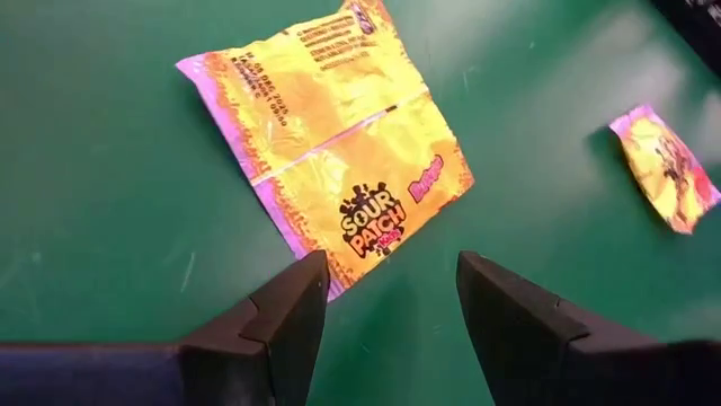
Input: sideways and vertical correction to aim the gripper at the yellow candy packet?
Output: Needs 18 mm to the left and 33 mm up to point at the yellow candy packet.
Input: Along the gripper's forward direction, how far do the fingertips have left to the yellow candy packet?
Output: The yellow candy packet is 21 mm ahead.
